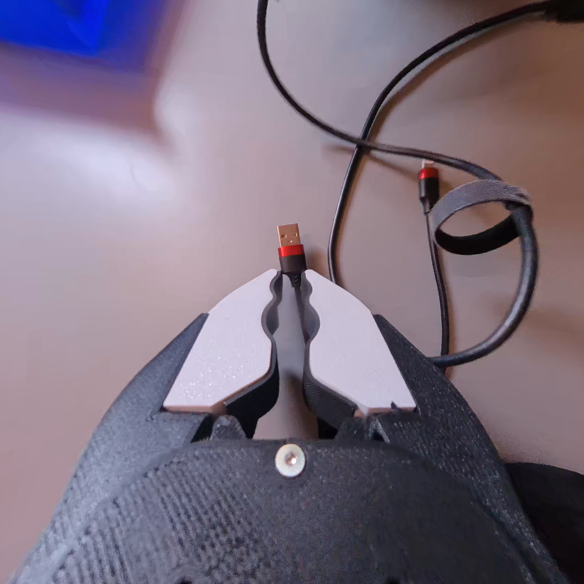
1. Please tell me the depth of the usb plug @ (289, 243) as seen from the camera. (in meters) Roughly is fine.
It's 0.14 m away.
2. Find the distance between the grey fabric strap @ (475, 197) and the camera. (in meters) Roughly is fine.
Roughly 0.09 m.
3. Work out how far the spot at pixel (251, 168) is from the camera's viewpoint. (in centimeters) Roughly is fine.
Around 16 cm.
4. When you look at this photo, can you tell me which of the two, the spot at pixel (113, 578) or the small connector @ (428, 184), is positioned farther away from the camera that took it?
That would be the small connector @ (428, 184).
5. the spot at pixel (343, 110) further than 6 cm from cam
yes
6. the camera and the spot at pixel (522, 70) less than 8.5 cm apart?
no
